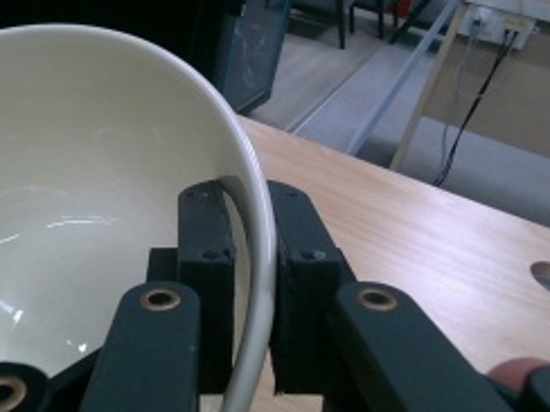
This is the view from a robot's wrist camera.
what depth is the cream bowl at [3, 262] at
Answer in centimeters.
About 16.3 cm
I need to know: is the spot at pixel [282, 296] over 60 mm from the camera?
Yes
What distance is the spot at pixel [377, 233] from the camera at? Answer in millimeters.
About 425 mm
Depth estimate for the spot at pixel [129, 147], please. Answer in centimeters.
About 16.0 cm
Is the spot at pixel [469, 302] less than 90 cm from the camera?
Yes
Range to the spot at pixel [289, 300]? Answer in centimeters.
About 7.8 cm
